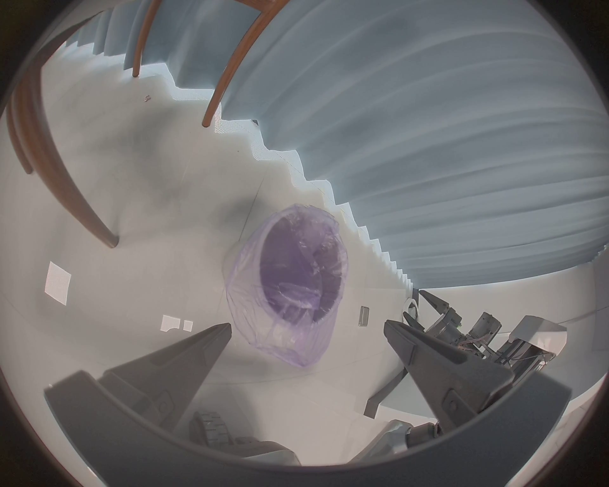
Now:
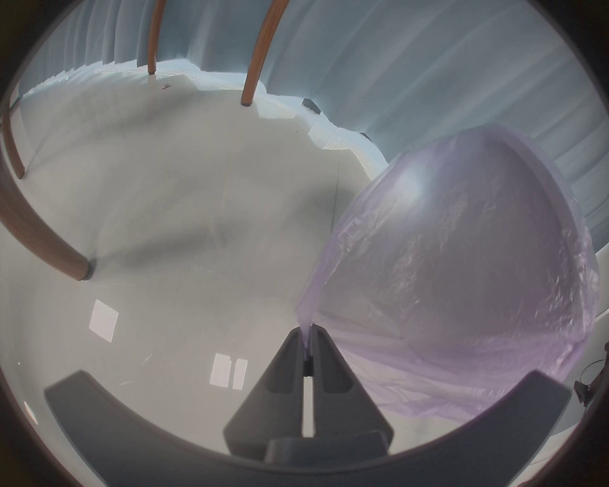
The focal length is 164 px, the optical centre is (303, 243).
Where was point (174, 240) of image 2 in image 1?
[162, 227]
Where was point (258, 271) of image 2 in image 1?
[201, 243]
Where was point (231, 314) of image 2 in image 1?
[188, 262]
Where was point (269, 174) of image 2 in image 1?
[213, 188]
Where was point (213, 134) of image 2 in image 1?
[181, 155]
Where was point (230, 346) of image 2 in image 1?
[186, 276]
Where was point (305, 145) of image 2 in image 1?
[242, 163]
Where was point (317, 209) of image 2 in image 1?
[238, 211]
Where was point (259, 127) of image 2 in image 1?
[212, 148]
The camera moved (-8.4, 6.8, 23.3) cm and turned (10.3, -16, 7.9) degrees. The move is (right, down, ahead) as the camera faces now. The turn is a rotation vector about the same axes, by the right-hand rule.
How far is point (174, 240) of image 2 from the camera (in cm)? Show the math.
Same point in image 1: (162, 227)
Lens distortion: too large to triangulate
Depth ≈ 15.9 cm
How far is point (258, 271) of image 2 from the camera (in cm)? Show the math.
Same point in image 1: (201, 243)
Lens distortion: too large to triangulate
Depth ≈ 19.2 cm
